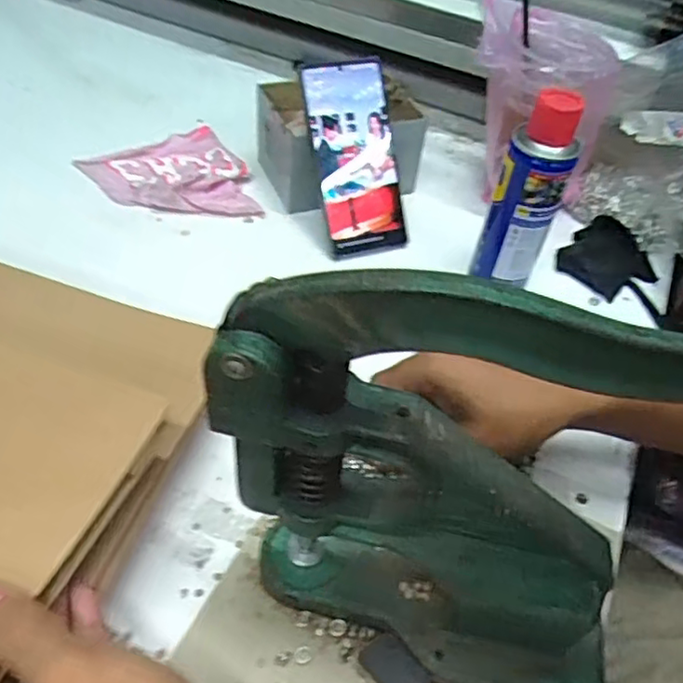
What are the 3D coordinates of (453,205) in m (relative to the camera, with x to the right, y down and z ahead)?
(0.111, -0.135, 0.637)

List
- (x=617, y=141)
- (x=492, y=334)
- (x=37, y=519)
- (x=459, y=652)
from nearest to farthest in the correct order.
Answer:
(x=492, y=334)
(x=37, y=519)
(x=459, y=652)
(x=617, y=141)

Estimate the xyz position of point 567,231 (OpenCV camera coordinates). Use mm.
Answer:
(220, -107, 628)

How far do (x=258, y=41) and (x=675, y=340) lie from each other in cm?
77.3

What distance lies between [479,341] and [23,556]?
21.1 cm

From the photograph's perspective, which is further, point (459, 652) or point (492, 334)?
point (459, 652)

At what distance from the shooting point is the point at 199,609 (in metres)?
0.362

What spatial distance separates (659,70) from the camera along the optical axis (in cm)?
58.4

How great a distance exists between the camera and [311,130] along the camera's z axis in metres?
0.554

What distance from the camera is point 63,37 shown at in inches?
32.26

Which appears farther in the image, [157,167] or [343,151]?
[157,167]

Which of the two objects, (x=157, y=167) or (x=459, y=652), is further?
(x=157, y=167)

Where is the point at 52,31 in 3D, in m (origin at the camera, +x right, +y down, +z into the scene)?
(-0.377, -0.405, 0.839)

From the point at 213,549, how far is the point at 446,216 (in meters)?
0.382

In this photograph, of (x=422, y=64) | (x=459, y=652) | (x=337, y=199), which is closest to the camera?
(x=459, y=652)

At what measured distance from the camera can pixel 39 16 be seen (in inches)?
34.57

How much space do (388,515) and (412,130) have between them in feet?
1.307

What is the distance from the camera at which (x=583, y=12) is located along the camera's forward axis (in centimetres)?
68.8

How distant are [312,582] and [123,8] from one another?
2.831 feet

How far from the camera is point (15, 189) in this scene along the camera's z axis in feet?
1.972

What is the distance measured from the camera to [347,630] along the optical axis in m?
0.356

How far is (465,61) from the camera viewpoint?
2.302 feet

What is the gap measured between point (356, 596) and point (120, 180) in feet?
1.489
